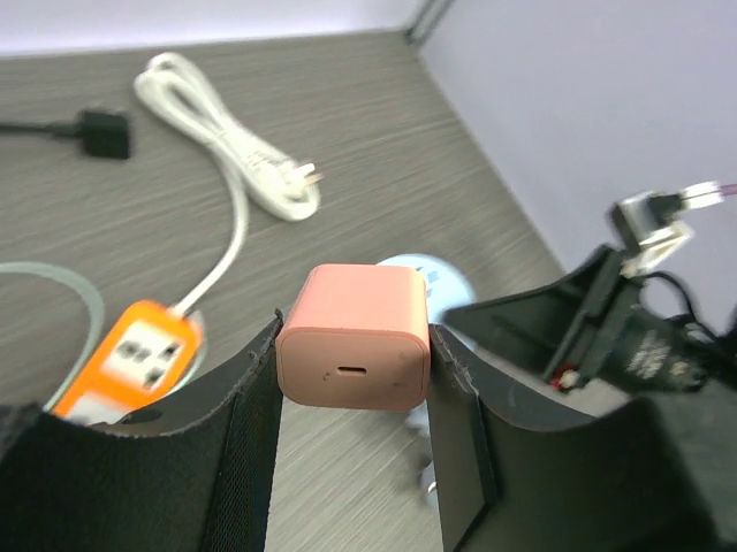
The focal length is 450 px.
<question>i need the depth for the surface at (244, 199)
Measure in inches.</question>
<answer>15.1 inches</answer>
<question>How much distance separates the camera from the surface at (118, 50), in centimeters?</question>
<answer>38.9 centimeters</answer>
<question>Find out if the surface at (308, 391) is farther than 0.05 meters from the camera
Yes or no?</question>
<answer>yes</answer>
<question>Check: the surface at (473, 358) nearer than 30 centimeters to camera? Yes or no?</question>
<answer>yes</answer>
